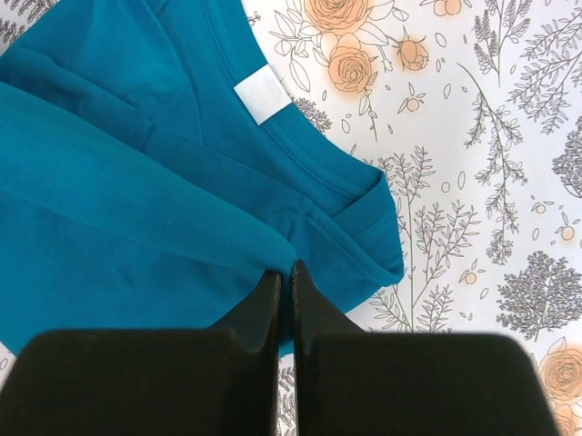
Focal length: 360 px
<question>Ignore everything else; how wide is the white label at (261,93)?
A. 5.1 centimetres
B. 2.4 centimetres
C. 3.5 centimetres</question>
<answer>B.</answer>
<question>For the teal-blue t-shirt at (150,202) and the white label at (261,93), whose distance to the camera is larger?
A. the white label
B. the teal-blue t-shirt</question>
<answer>A.</answer>
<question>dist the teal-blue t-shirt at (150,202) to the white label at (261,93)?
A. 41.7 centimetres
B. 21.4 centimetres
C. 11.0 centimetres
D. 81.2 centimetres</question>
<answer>C.</answer>
